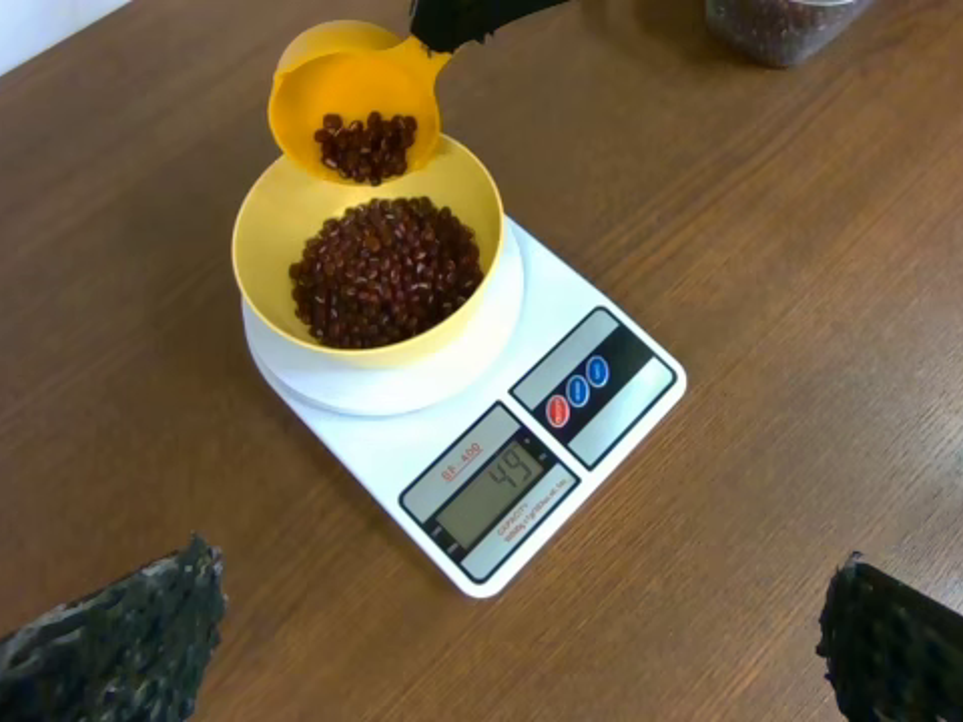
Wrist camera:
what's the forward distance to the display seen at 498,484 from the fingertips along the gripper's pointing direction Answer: Around 17.9 centimetres.
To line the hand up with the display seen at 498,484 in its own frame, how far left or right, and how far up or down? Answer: Left by 1.6 centimetres, down by 11.4 centimetres.
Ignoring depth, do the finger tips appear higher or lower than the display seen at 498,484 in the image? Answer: Lower.
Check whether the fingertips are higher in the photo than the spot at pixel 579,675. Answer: Yes.
